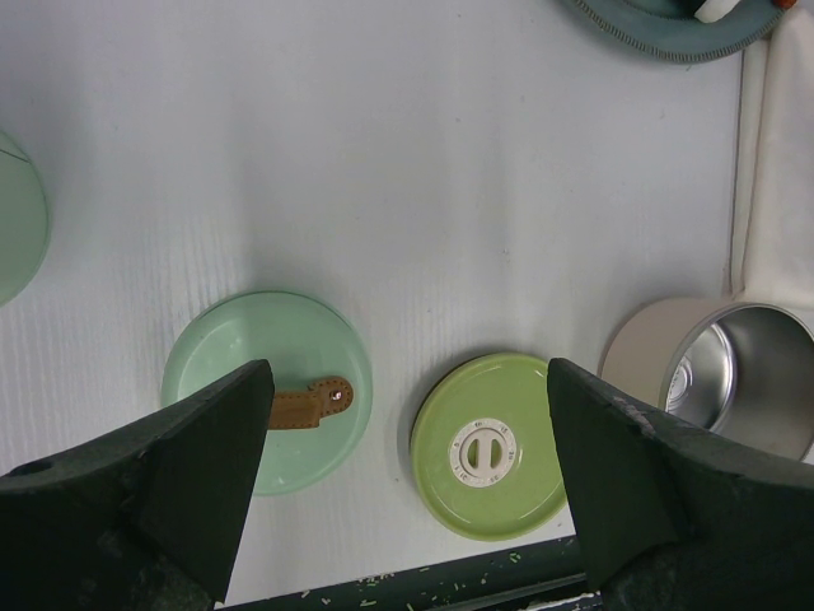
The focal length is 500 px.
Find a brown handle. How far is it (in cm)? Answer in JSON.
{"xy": [295, 407], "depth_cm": 24.0}
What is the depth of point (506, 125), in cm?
29.2
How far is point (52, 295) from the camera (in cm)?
24.1
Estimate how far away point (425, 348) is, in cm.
29.2
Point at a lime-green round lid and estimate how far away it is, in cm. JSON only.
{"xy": [481, 446], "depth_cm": 29.6}
